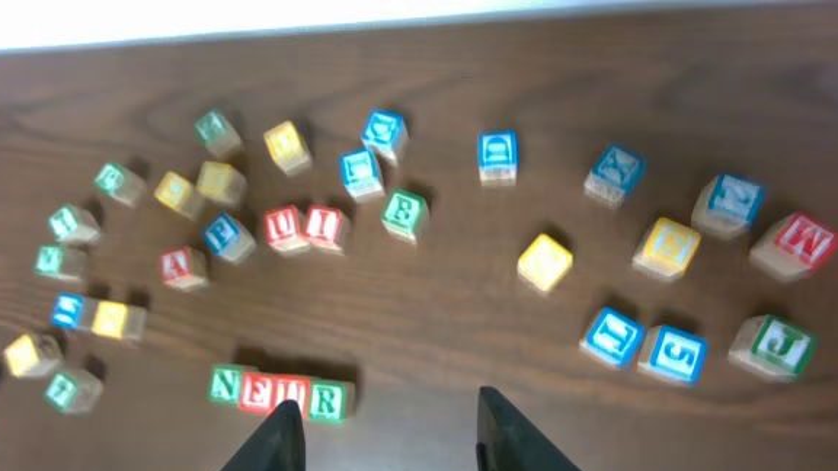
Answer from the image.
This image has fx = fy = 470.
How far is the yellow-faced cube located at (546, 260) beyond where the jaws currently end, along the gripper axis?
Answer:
0.253 metres
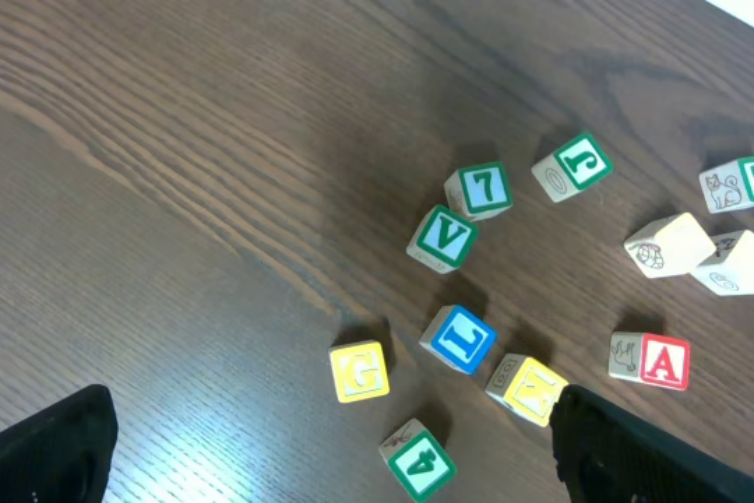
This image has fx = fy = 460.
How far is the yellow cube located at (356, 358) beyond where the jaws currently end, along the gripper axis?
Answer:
0.138 metres
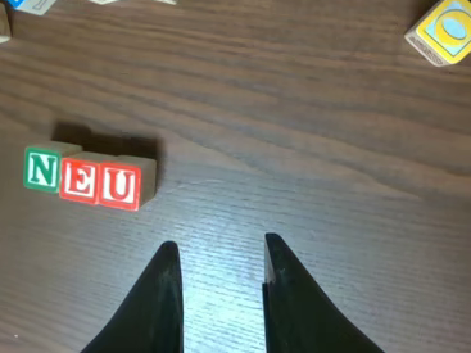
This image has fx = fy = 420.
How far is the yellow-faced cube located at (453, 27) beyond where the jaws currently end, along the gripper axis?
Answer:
0.157 metres
